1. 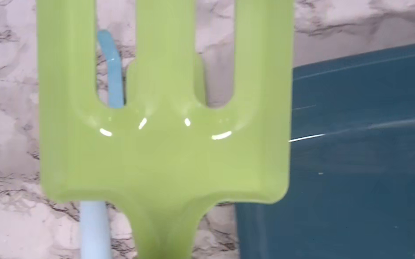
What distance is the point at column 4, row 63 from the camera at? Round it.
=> ~28 centimeters
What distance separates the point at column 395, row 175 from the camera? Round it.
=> ~24 centimeters
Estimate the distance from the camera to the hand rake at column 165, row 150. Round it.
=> ~7 centimeters
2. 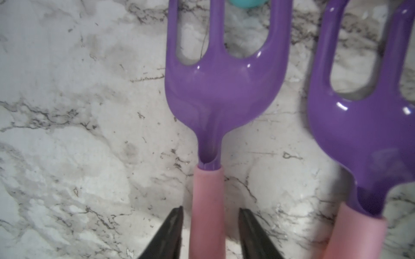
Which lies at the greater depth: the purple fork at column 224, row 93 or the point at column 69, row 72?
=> the point at column 69, row 72
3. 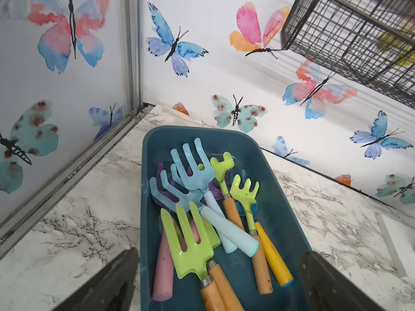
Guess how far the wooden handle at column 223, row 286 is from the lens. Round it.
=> ~24 centimeters
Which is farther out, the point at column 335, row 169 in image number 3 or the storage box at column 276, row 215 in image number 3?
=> the point at column 335, row 169 in image number 3
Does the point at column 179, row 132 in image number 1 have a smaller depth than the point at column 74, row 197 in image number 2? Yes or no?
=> yes
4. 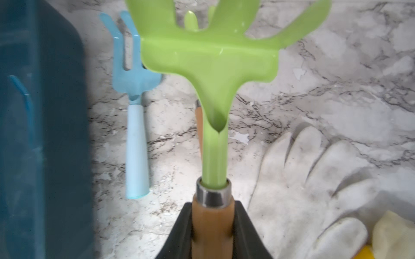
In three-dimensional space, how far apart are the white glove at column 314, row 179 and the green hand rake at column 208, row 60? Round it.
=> ~18 centimeters
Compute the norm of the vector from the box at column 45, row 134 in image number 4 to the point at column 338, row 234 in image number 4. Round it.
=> ~30 centimeters
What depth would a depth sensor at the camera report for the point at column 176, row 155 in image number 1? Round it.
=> ~7 centimeters
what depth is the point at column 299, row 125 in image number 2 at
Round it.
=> ~9 centimeters
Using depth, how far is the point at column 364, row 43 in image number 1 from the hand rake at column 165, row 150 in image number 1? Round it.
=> ~26 centimeters
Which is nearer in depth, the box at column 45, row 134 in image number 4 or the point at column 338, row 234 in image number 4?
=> the box at column 45, row 134 in image number 4
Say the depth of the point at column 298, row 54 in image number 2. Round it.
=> ~8 centimeters
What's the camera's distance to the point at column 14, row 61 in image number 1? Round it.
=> ~28 centimeters
